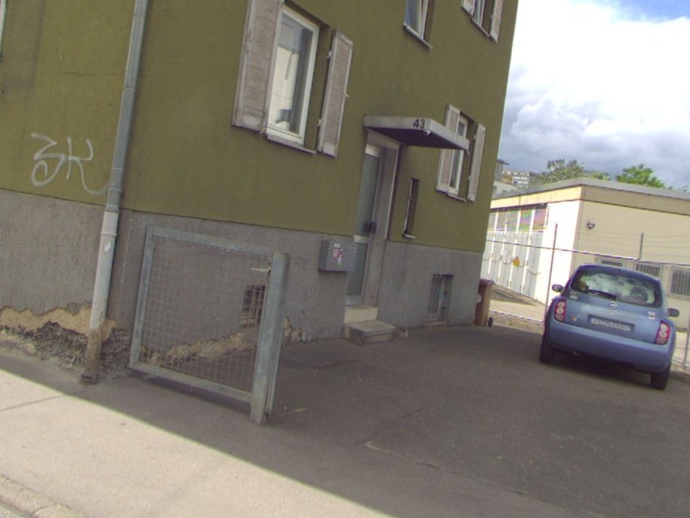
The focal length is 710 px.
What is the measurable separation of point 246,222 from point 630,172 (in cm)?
7136

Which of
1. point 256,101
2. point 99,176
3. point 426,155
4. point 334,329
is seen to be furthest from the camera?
point 426,155

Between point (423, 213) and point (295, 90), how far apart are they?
363cm

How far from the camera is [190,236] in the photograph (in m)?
6.03

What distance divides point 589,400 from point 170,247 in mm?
5078

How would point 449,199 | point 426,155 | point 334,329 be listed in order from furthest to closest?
point 449,199
point 426,155
point 334,329

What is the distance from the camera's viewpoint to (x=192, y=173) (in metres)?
5.94

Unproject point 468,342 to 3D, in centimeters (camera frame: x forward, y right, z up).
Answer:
(1134, 189, -123)

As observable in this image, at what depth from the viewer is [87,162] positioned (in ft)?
18.5

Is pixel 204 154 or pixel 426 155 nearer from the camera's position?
pixel 204 154

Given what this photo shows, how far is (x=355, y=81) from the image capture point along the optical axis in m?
8.33

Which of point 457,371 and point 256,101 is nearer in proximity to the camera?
point 256,101

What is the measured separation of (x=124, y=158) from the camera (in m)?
5.29

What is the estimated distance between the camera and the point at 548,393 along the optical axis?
828 cm

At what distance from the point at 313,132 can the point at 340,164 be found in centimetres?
71

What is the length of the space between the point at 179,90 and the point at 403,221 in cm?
511

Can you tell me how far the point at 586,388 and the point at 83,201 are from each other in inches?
254

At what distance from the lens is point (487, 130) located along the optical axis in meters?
13.0

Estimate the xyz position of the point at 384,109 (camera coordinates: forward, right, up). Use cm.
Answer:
(910, 50, 183)

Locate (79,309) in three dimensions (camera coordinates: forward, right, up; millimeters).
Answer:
(5655, -2159, -399)

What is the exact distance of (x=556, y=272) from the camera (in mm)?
24950

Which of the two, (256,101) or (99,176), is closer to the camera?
(99,176)

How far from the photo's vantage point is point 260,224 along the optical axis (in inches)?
274
